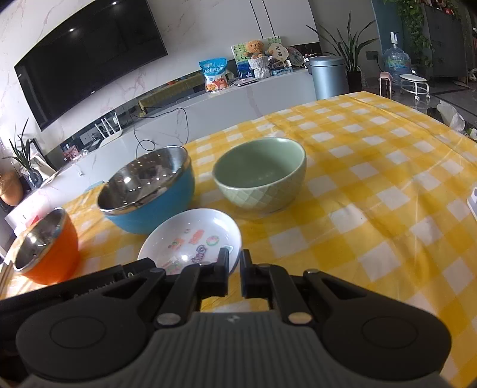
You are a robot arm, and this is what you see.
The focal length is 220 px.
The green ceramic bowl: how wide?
roughly 8.1 centimeters
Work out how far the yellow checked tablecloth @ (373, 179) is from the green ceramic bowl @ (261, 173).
roughly 13.0 centimeters
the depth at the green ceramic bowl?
roughly 25.3 centimeters
